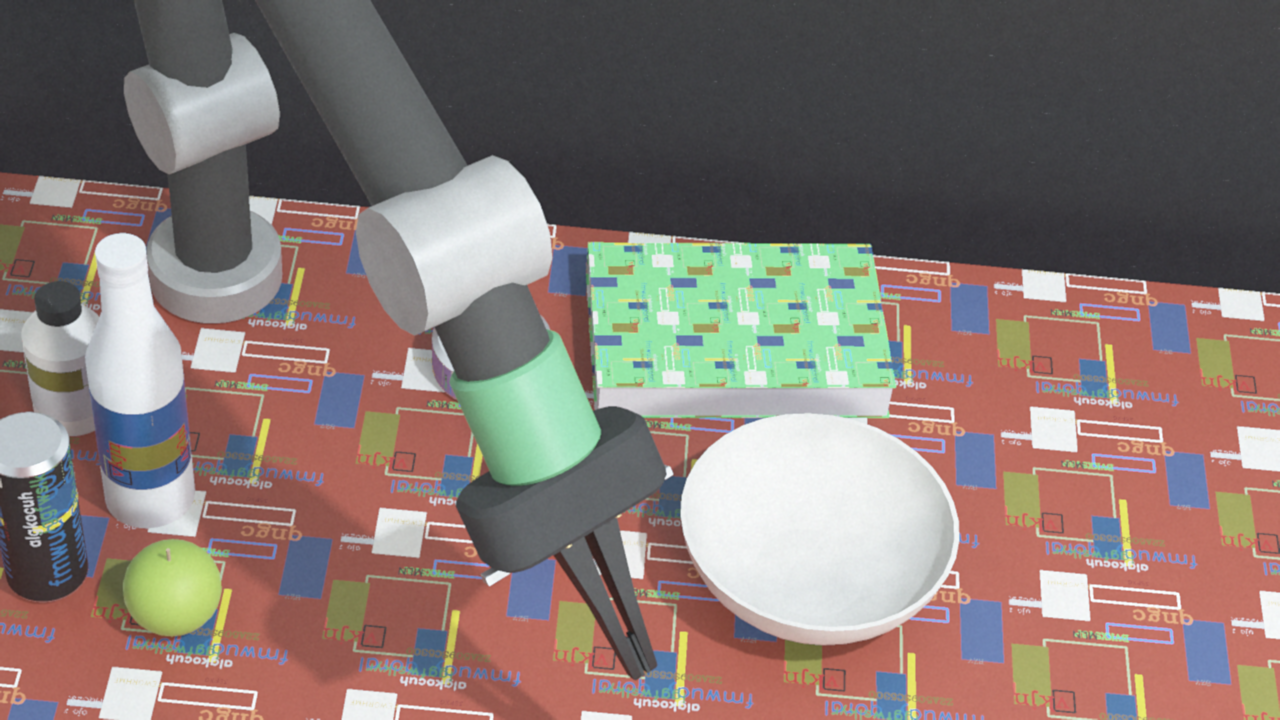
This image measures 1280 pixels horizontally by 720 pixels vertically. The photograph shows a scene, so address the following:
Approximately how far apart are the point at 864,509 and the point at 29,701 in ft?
1.854

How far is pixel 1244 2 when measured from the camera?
1.908m

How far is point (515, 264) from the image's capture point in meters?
1.315

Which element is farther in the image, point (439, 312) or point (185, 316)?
point (185, 316)

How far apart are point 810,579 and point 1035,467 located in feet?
0.656

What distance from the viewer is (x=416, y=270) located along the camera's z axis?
128.4 cm

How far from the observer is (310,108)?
2.052 meters

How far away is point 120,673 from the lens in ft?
5.107

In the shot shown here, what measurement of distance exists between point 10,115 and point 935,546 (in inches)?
36.30

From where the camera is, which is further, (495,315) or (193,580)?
(193,580)

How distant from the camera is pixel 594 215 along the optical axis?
2.120 meters

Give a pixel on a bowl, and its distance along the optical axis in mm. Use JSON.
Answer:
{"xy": [818, 527], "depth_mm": 1672}

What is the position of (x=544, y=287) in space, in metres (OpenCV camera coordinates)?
(-0.071, -0.054, 1.817)

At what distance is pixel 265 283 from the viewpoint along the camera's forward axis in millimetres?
1764

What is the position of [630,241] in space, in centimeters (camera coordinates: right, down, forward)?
(-0.7, -9.0, 185.7)

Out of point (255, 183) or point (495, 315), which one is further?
point (255, 183)

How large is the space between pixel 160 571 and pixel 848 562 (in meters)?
0.457

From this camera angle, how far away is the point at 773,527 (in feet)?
5.474

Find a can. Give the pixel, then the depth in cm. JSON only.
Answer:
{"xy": [39, 509], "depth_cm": 151.9}
